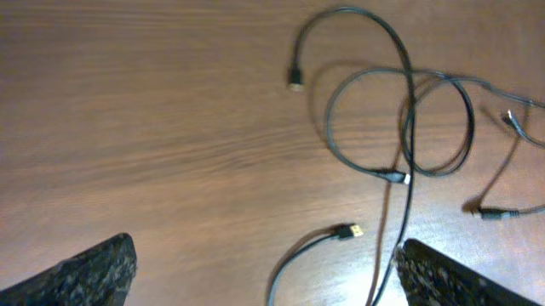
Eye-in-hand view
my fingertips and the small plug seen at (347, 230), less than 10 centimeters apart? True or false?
False.
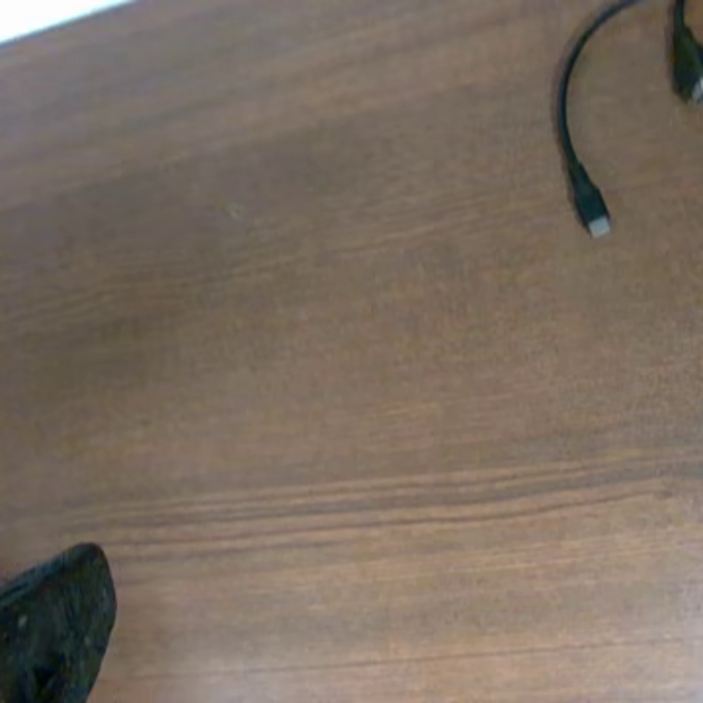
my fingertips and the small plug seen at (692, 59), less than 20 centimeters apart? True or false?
False.
